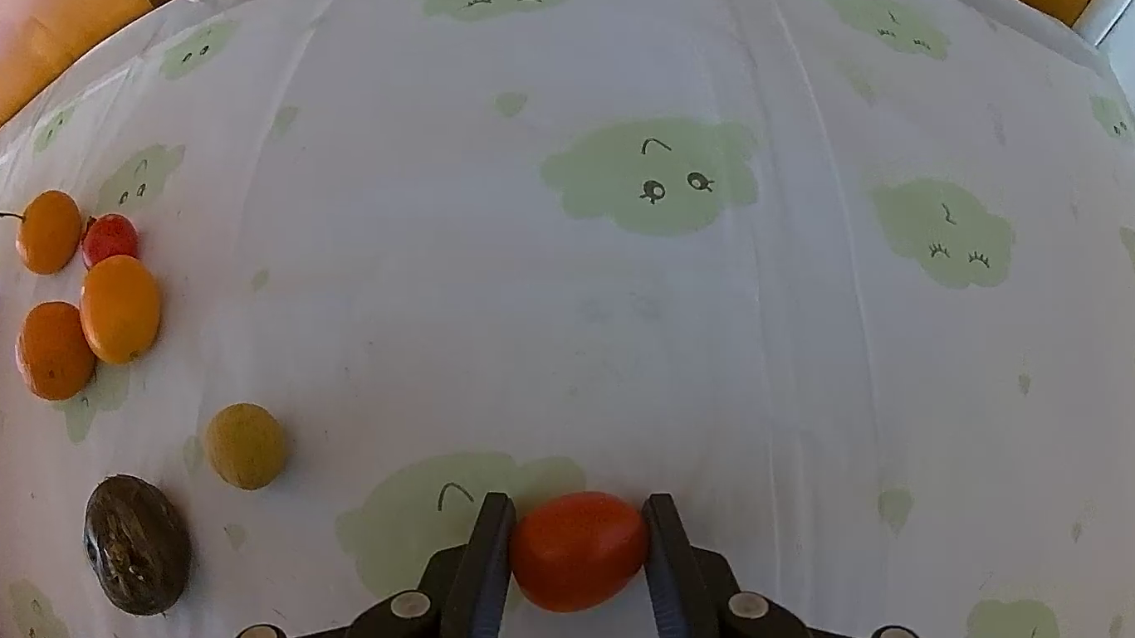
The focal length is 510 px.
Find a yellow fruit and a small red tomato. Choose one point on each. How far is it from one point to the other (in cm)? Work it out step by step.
Yellow fruit: pixel (243, 439), depth ≈ 11.2 cm
Small red tomato: pixel (575, 552), depth ≈ 10.3 cm
Difference across the image ≈ 8.9 cm
Depth difference = 11.2 − 10.3 = 0.9 cm
Total distance = √(difference across the image² + depth difference²) = √(8.9² + 0.9²) = 8.9 cm
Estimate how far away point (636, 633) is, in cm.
11.3
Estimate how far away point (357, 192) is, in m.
0.15
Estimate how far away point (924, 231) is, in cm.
13.8
